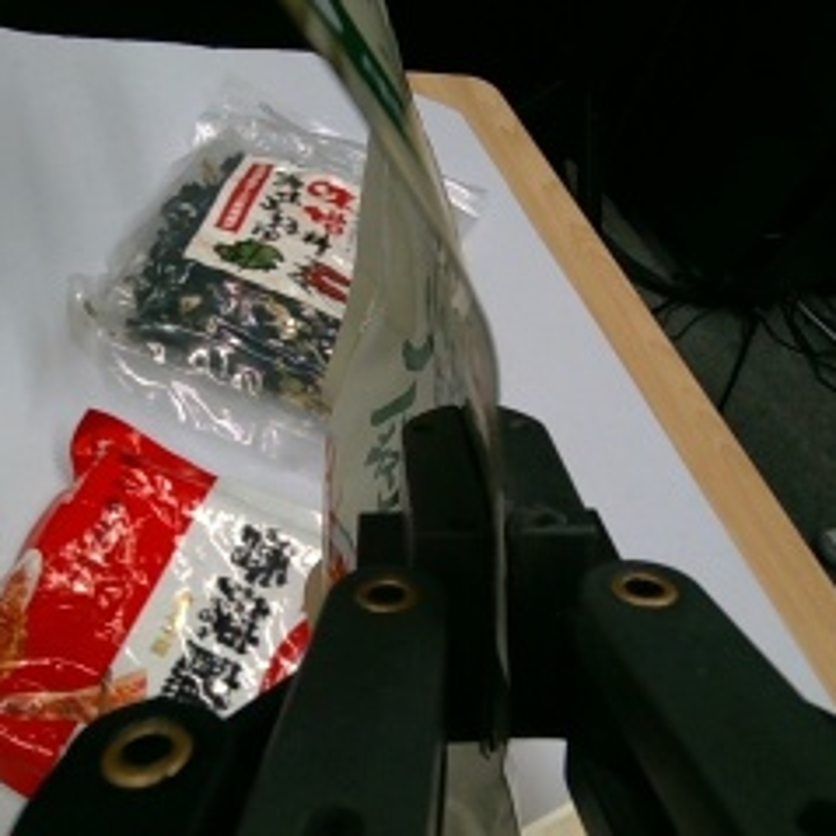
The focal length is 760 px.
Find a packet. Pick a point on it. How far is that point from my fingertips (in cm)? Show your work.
Where the fingertips would meet: pixel (461, 460), depth ~ 11.2 cm
Packet: pixel (148, 606), depth ~ 29.8 cm
Forward = object depth - fingertip depth = 29.8 - 11.2 = 18.6 cm
Right of the fingertips ~ -10.8 cm
Down from the fingertips ~ 6.8 cm
Distance = sqrt(forward**2 + right**2 + down**2) = sqrt(18.6**2 + (-10.8)**2 + 6.8**2) = 22.6 cm
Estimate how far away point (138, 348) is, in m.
0.365
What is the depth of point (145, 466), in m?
0.324
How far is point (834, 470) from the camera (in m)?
1.539
